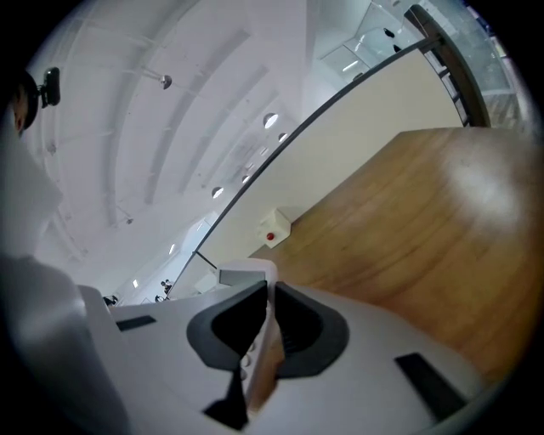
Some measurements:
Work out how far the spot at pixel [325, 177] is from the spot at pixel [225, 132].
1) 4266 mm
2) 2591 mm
1)
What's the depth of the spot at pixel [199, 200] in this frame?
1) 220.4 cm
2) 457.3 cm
2)
